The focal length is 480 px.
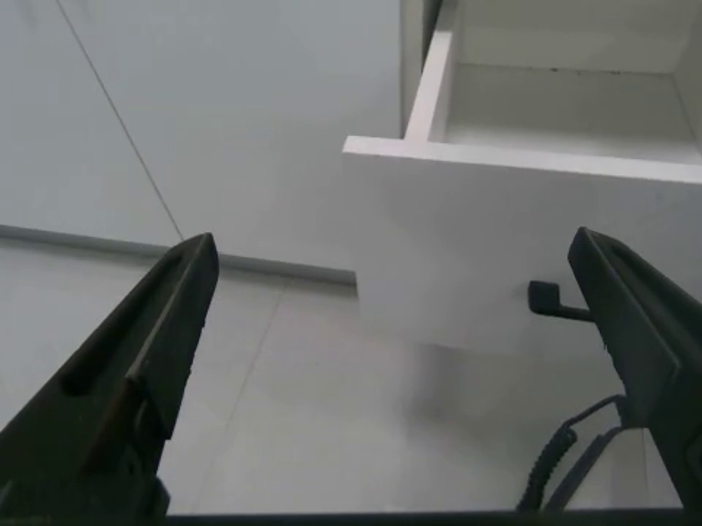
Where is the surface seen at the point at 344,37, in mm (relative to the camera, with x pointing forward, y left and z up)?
(510, 7, 236)

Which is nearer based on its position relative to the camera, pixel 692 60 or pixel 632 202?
pixel 632 202

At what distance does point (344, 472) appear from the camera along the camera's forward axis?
70.8 cm

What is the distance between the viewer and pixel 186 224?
2.703ft

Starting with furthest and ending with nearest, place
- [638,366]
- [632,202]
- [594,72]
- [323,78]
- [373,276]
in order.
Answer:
1. [594,72]
2. [323,78]
3. [373,276]
4. [632,202]
5. [638,366]

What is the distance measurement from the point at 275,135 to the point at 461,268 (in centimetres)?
36.4

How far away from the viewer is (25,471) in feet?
0.221

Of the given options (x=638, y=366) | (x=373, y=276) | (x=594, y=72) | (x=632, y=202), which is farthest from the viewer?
(x=594, y=72)

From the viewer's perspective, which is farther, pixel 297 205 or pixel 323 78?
pixel 297 205

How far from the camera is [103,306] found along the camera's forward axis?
3.129ft

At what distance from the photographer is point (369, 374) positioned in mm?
803

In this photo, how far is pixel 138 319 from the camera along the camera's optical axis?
0.096m

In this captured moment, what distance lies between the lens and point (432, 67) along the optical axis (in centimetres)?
44.0

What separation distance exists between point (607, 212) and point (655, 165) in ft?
0.119

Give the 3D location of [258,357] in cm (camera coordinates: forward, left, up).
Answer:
(84.4, 16.1, -16.2)

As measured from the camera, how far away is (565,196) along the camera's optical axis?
29.5cm

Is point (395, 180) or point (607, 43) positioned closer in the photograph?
point (395, 180)

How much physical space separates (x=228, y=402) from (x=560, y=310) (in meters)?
0.606

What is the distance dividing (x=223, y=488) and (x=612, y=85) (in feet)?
2.591

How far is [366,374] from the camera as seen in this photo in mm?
804

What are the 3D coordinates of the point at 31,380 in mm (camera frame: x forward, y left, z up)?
(868, 565, -208)

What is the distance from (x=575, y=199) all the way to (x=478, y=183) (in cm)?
5.9

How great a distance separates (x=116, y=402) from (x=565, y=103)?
2.229 ft
